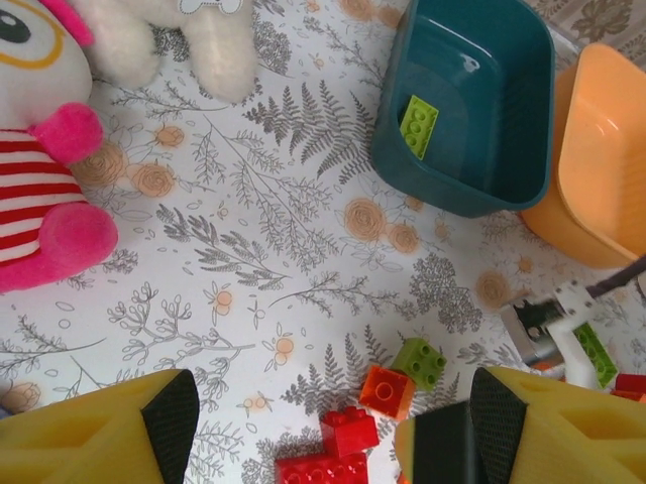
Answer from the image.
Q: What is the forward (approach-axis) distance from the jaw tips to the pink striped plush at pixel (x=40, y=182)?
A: Something like 0.141 m.
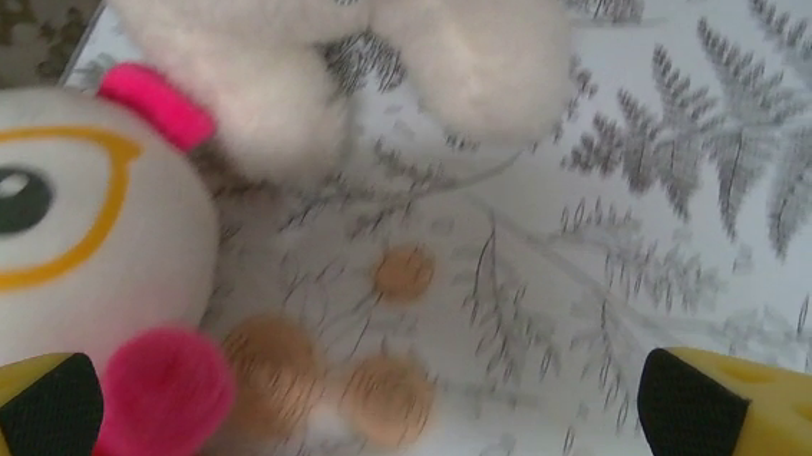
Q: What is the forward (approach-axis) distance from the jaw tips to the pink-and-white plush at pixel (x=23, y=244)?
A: Something like 0.040 m.
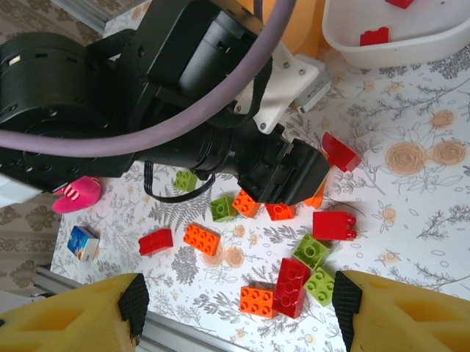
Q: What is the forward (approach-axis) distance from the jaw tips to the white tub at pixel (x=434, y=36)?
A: Something like 0.232 m.
